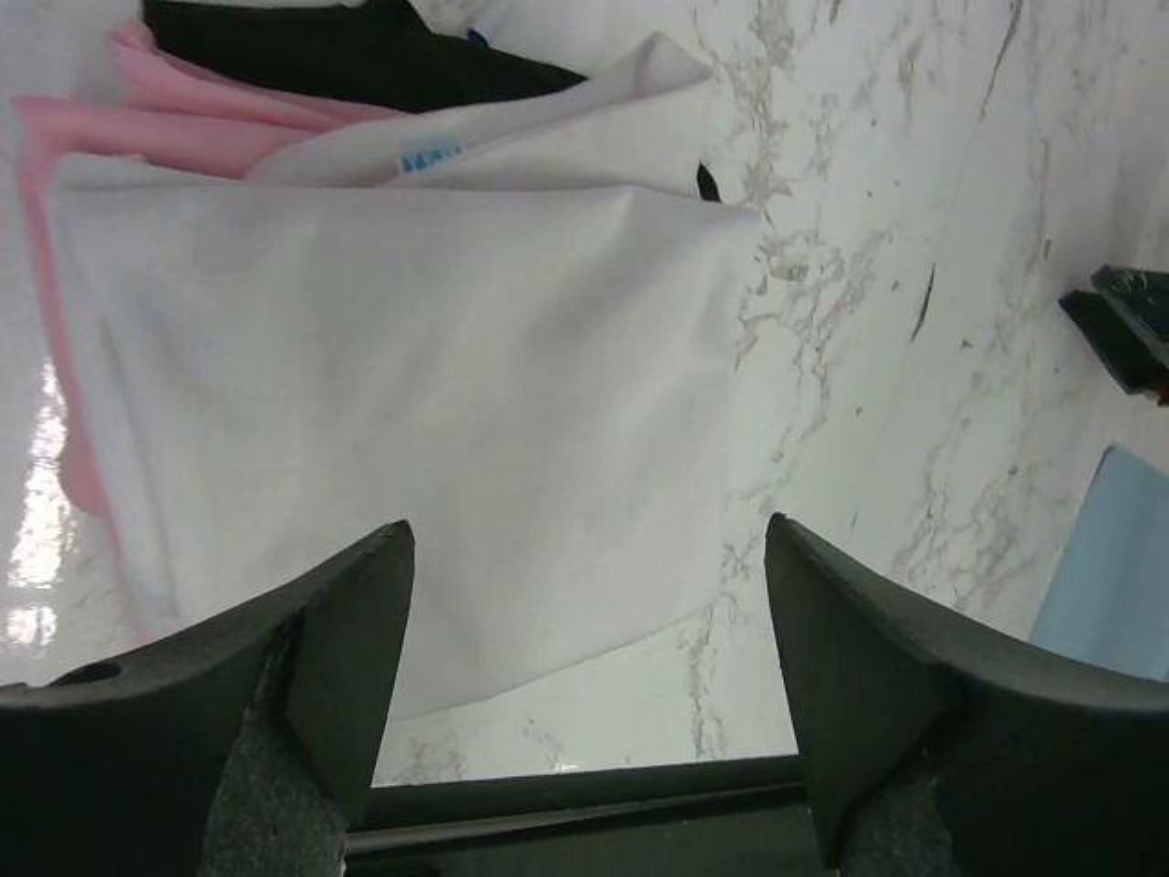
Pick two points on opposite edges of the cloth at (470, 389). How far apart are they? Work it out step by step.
Actual span: about 20.7 cm
Edges: (98, 464), (730, 338)
Apparent span = sqrt((730 - 98)^2 + (464 - 338)^2) = 644 px
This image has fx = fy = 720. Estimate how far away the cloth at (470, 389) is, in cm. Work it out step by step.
Depth = focal length * actual span / apparent span = 720 * 20.7 / 644 = 23.1 cm
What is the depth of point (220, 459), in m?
0.202
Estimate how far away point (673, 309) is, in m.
0.256
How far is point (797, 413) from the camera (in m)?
0.418
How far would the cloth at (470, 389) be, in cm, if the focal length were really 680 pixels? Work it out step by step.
Depth = focal length * actual span / apparent span = 680 * 20.7 / 644 = 21.9 cm
